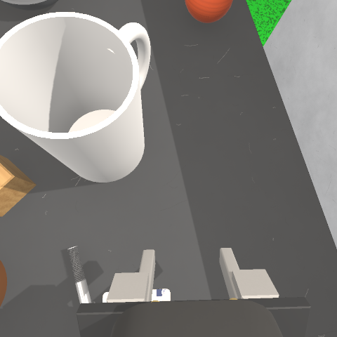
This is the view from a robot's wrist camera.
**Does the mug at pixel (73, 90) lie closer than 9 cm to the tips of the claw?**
nope

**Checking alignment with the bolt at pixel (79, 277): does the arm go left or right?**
Left for the bolt at pixel (79, 277).

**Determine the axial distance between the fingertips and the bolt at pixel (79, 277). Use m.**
Around 0.019 m to go.

